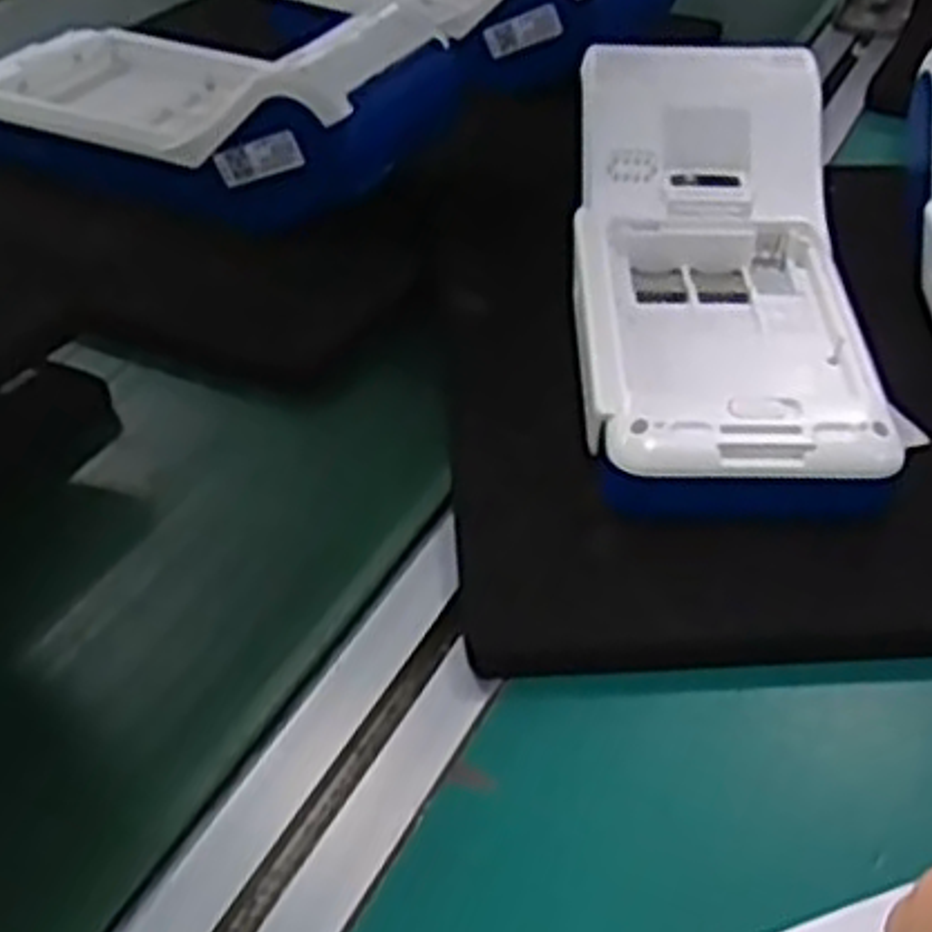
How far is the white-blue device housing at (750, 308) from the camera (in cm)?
37.8
